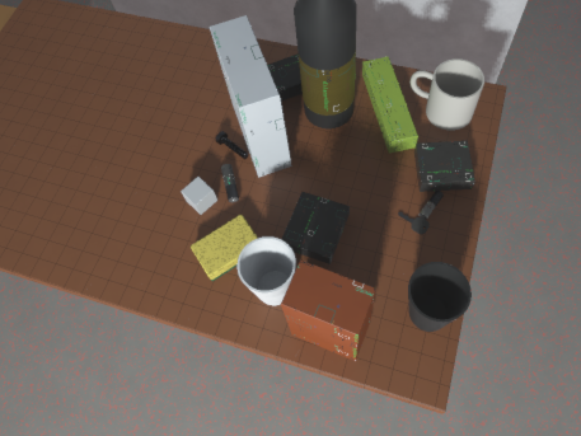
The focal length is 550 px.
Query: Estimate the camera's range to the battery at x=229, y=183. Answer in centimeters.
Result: 89.2
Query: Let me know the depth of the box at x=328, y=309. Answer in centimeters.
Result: 64.5
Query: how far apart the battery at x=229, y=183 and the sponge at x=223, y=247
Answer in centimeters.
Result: 11.4
